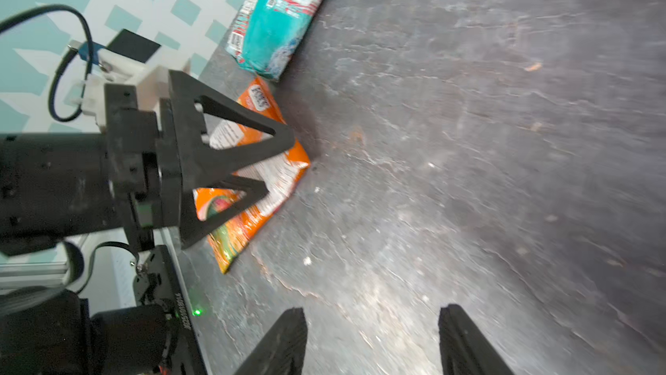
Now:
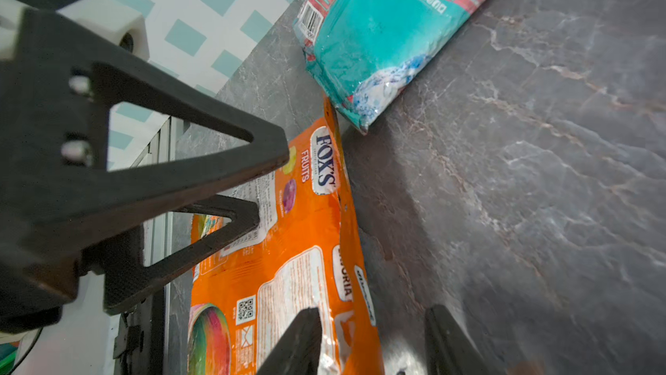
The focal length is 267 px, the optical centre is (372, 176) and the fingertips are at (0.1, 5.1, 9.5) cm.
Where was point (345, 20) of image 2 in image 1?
[255, 34]
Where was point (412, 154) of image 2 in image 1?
[302, 83]
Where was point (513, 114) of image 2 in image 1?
[335, 50]
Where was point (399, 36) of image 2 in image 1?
[282, 33]
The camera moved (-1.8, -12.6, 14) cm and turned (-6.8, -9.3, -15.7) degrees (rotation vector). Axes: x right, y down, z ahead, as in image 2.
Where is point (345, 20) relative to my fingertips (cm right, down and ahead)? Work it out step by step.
In image 1: (255, 34)
Lens distortion: small, but non-square pixels can throw off triangulation
Depth ≈ 16.1 cm
Right of the camera ≈ -1.6 cm
Down from the camera ≈ -8.7 cm
From the fingertips = (right, down, depth) - fingertips = (-1.6, -8.7, 16.1) - (0.1, 5.1, 9.5) = (-1.7, -13.8, 6.6) cm
Between the fingers? no
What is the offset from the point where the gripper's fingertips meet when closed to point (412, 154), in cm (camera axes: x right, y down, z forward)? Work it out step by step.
In image 1: (302, 83)
Lens distortion: small, but non-square pixels can throw off triangulation
Depth ≈ 14.1 cm
Right of the camera = (x - centre x) × depth / focal length = (412 - 372) × 14.1 / 267 = 2.1 cm
Down from the camera = (y - centre y) × depth / focal length = (154 - 176) × 14.1 / 267 = -1.2 cm
From the fingertips = (right, down, depth) - fingertips = (2.1, -1.2, 14.1) - (0.1, 5.1, 9.5) = (2.0, -6.3, 4.6) cm
Between the fingers? no
